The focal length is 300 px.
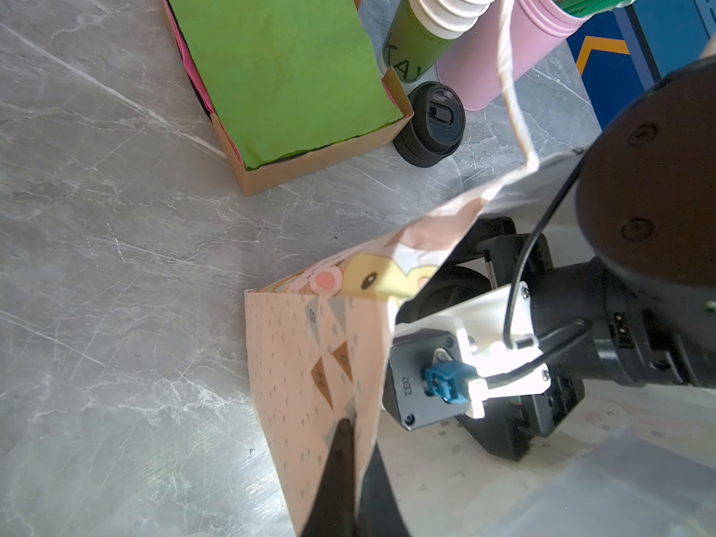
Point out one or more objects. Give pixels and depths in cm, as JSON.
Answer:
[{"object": "green napkin", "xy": [279, 74], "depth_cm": 31.0}]

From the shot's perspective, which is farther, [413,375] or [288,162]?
[288,162]

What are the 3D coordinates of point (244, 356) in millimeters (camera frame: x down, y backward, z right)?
(84, -306, -116)

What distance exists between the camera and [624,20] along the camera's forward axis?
1.859 ft

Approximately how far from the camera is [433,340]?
0.441 feet

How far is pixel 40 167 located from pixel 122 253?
98 millimetres

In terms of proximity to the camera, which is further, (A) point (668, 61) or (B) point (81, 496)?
(A) point (668, 61)

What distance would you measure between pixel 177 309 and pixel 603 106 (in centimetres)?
85.8

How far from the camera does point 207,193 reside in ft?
1.03

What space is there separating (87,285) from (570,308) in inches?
14.51

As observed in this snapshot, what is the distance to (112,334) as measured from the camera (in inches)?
10.64

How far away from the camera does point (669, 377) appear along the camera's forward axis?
13.4 centimetres

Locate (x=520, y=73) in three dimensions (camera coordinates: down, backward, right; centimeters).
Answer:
(-24.3, -39.8, 21.5)

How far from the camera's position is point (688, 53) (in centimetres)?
52.3

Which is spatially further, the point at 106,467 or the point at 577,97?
the point at 577,97

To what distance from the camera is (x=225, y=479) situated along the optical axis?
0.29 meters

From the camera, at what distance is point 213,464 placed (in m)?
0.28

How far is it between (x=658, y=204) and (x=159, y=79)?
1.341 feet
